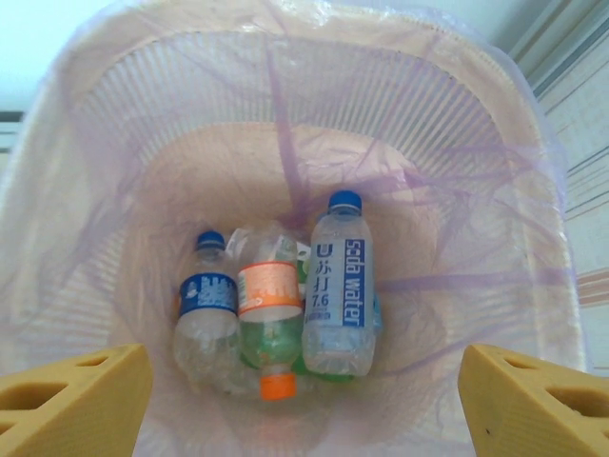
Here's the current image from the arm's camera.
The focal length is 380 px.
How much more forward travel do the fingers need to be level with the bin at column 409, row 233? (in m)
0.209 m
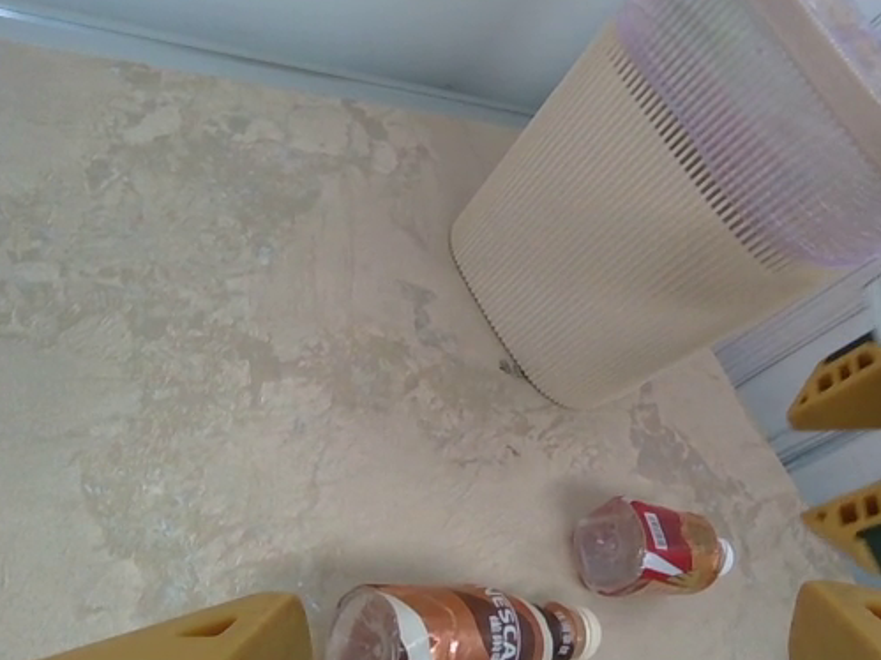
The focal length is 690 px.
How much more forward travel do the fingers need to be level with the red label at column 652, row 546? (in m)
0.270 m
